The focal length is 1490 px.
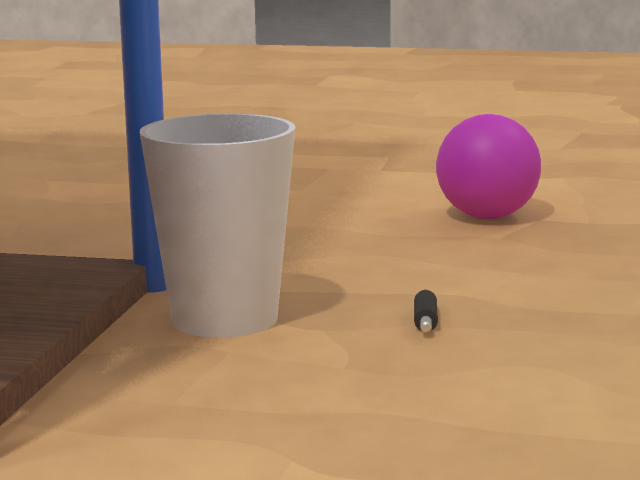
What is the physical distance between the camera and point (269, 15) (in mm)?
2475

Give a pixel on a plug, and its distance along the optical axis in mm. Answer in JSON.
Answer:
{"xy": [425, 311], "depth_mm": 744}

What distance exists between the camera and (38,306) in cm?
74.8

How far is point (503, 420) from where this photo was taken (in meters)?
0.636

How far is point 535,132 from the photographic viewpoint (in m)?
1.207

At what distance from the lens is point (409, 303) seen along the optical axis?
0.791m

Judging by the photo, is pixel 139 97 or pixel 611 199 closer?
pixel 139 97

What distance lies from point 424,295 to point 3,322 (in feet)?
0.696

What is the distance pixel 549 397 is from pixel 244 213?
173 millimetres

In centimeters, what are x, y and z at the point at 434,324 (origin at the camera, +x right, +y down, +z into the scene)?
(5.7, 4.2, 74.5)

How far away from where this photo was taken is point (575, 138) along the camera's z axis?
118.2cm

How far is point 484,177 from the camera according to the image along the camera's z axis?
91.6 cm

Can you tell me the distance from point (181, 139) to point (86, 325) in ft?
0.364

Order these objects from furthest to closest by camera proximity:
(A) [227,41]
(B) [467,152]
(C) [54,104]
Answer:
1. (A) [227,41]
2. (C) [54,104]
3. (B) [467,152]

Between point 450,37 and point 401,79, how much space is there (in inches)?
87.42

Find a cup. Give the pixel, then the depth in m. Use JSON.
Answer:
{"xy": [220, 217], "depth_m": 0.720}

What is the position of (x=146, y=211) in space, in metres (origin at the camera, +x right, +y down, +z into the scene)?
(-0.094, -0.015, 0.804)

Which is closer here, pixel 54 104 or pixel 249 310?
pixel 249 310

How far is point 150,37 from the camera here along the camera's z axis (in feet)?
2.561
